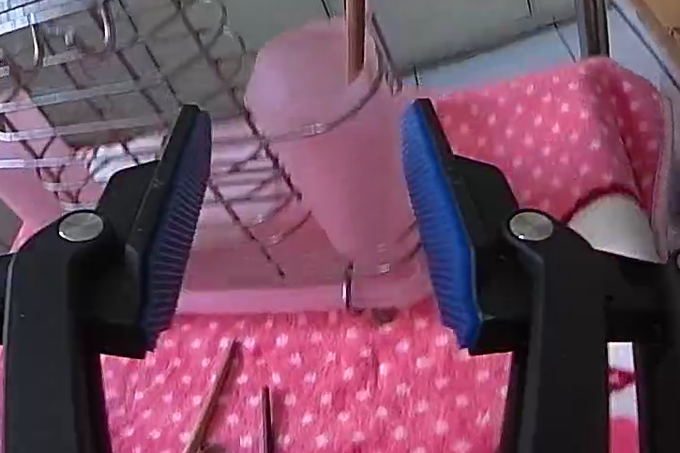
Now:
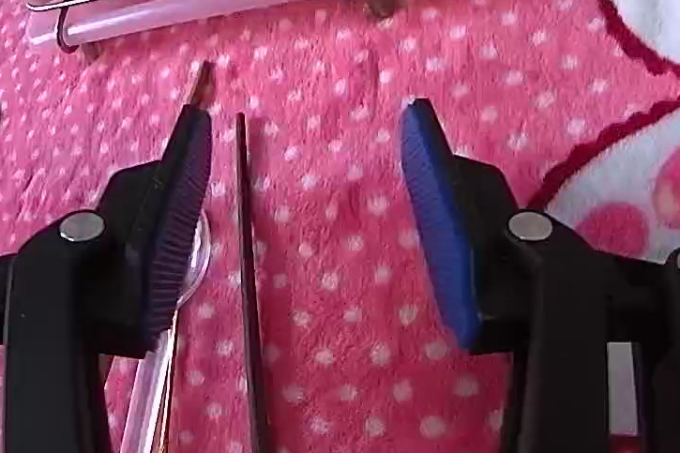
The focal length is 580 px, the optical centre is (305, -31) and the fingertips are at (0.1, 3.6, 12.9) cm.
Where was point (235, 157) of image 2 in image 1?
[261, 417]
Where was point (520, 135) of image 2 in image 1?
[485, 414]
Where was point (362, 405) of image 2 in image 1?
out of view
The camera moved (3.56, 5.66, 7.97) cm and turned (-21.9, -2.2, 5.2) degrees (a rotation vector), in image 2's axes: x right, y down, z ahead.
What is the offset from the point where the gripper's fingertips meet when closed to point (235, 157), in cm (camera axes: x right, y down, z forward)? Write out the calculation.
Same point in image 1: (261, 417)
Lens distortion: noticeable, but triangulation still works here
Without the rotation = (261, 417) rotated by (21.9, 2.2, -5.2) degrees = (314, 134)
Parallax in x = 314 - 235 = 79 px
Pixels from centre = 314 - 305 = 9 px
Depth = (focal length · move right - pixels from centre · move ahead) / parallax = (580 · 3.56 - 9 · 7.97) / 79 = (2064.8 - 71.73) / 79 = 1993.07 / 79 = 25.2 cm
Right of the camera ≈ -3.2 cm
Down from the camera ≈ 8.5 cm
From the fingertips = (right, down, depth) - fingertips = (-3.2, 8.5, 25.2) - (0.1, 3.6, 12.9) = (-3.3, 4.9, 12.3) cm
If I closed now, would that point be between the fingertips? no
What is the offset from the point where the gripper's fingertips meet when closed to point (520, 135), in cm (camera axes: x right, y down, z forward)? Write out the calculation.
Same point in image 1: (485, 414)
Lens distortion: too large to triangulate
Estimated depth ≈ 19.4 cm
Right of the camera ≈ 7.8 cm
Down from the camera ≈ 6.0 cm
From the fingertips = (right, down, depth) - fingertips = (7.8, 6.0, 19.4) - (0.1, 3.6, 12.9) = (7.7, 2.4, 6.5) cm
If I closed now, would that point be between the fingertips? no
